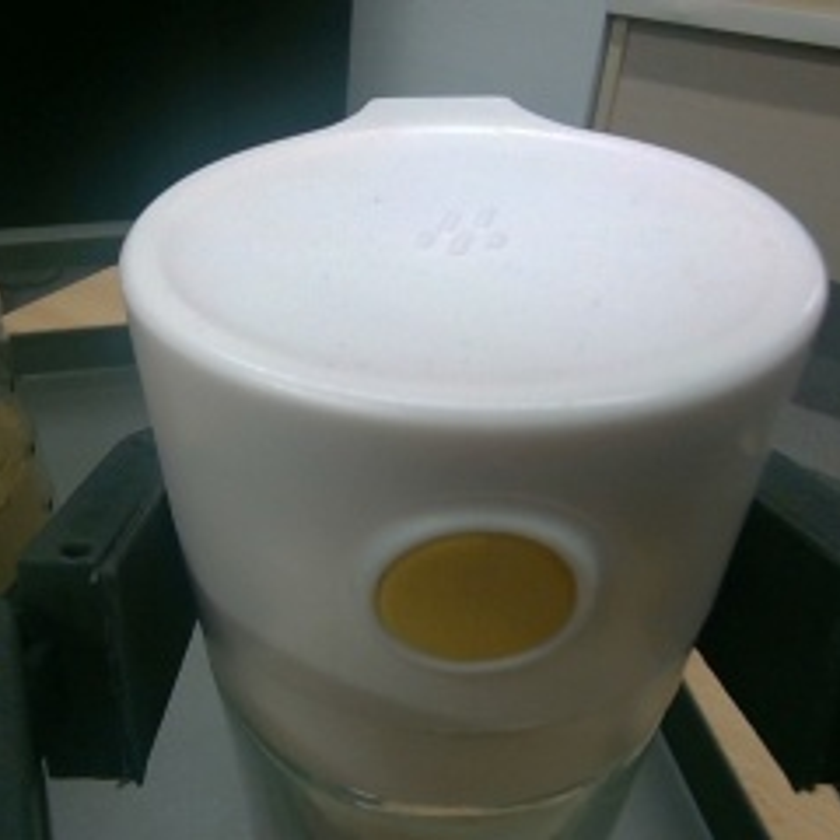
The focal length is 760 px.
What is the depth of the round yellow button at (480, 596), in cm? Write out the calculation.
Actual size: about 1.3 cm
Edge pixels: (376, 596), (575, 596)
Size in pixels = 575 - 376 = 199 px
Depth = focal length * actual size / size in pixels = 760 * 1.3 / 199 = 5.0 cm
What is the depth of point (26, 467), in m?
0.187
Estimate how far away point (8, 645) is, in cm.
6.0
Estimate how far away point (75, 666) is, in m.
0.067
